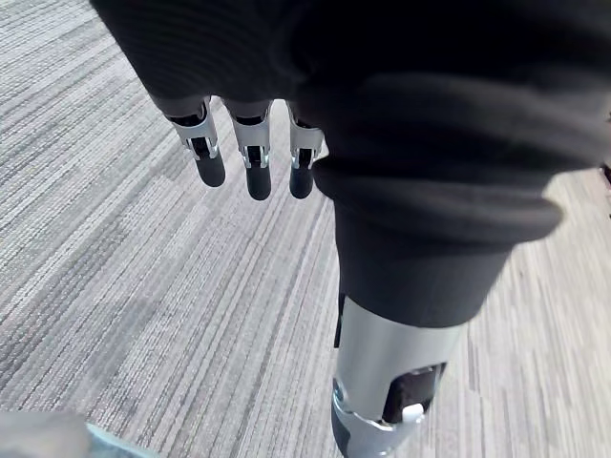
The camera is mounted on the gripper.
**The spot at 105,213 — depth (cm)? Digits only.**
39

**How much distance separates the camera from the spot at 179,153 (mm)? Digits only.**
490

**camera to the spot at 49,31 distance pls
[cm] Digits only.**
43

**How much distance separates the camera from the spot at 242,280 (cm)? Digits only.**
47

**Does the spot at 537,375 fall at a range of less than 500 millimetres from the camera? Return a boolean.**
False

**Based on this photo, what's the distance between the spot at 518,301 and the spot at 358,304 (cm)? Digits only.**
133

